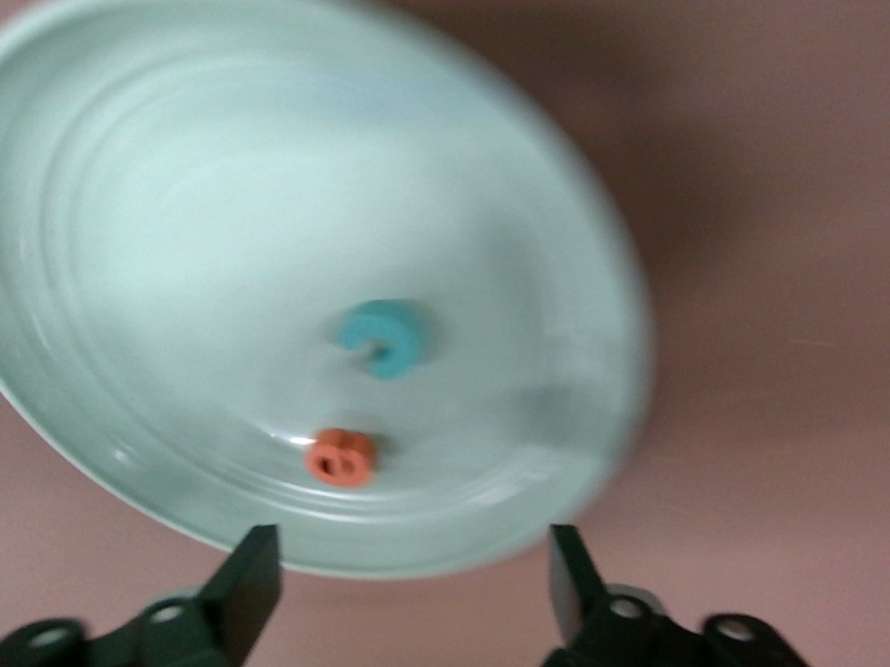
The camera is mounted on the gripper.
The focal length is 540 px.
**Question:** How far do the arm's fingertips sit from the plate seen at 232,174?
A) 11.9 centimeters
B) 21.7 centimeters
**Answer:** A

